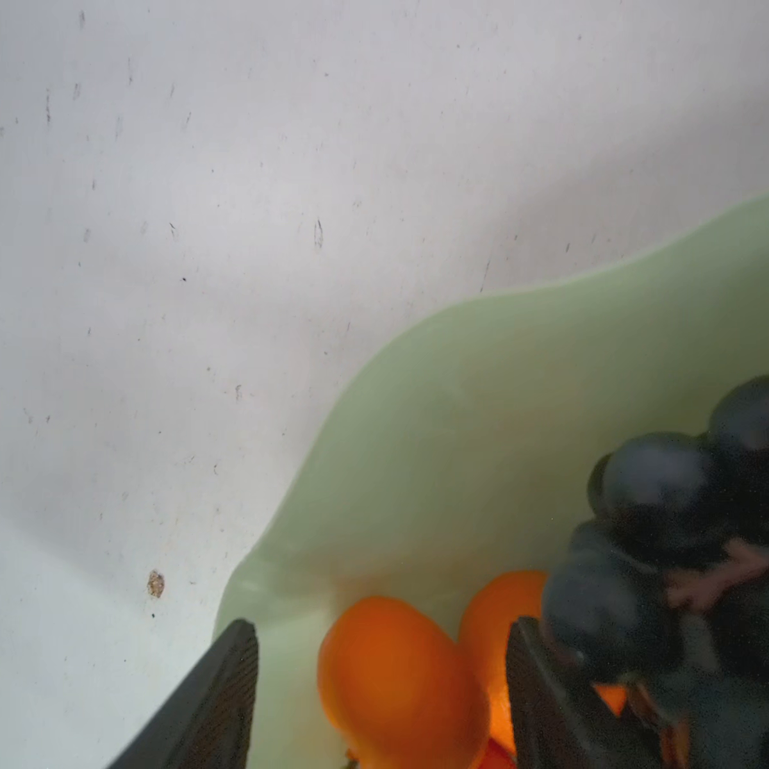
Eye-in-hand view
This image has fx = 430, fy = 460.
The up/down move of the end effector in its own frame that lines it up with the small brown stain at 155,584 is 68 mm down.
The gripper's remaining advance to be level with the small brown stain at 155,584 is 71 mm.
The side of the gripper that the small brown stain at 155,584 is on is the left.
